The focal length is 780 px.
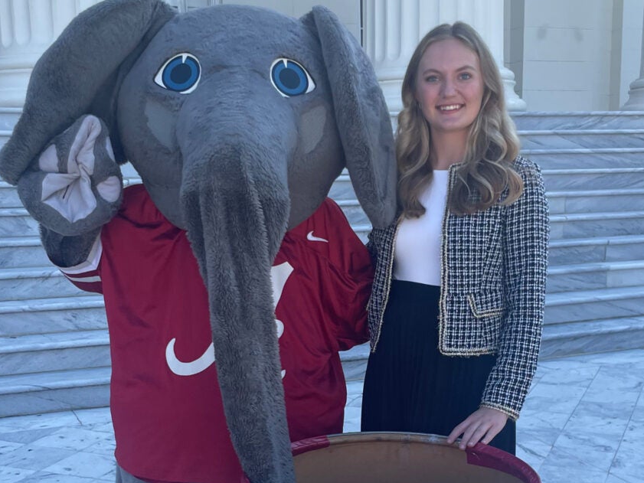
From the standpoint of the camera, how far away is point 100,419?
400 cm

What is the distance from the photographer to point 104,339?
4.37m

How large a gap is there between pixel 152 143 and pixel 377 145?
16.8 inches

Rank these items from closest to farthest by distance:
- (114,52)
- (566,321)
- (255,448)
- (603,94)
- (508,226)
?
(255,448)
(114,52)
(508,226)
(566,321)
(603,94)

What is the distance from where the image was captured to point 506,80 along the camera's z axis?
23.3 feet

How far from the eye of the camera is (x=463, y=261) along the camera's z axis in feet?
6.07

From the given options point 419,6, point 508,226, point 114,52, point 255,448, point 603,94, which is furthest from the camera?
point 603,94

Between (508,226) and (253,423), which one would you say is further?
(508,226)

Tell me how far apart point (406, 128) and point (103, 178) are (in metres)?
0.86

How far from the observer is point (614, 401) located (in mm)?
4196

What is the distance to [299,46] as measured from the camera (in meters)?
1.51

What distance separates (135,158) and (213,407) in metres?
0.51

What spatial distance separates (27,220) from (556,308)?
3.56 metres

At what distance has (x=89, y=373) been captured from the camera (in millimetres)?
4269

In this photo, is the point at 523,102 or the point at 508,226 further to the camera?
the point at 523,102

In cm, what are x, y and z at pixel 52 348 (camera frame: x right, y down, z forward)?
(-147, 58, 427)

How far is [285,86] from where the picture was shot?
4.80 feet

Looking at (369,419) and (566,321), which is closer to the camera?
(369,419)

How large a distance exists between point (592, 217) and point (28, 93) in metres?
5.44

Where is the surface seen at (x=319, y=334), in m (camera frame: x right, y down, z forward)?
(0.00, 0.20, 1.67)

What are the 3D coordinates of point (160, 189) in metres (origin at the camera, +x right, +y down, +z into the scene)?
(-0.31, -0.10, 1.48)

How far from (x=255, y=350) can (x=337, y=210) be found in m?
0.59

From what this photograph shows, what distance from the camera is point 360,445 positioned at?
1.49 metres
